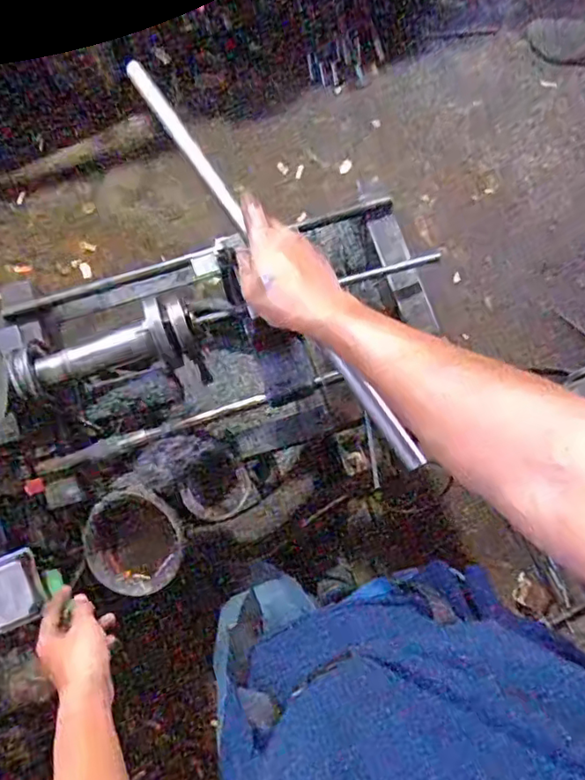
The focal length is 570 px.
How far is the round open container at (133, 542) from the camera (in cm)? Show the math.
Opposite edges: (133, 486), (133, 597)
Physical size: about 13.8 cm
Apparent size = 597 - 486 = 111 px
Depth = focal length * physical size / apparent size = 570 * 13.8 / 111 = 70.9 cm
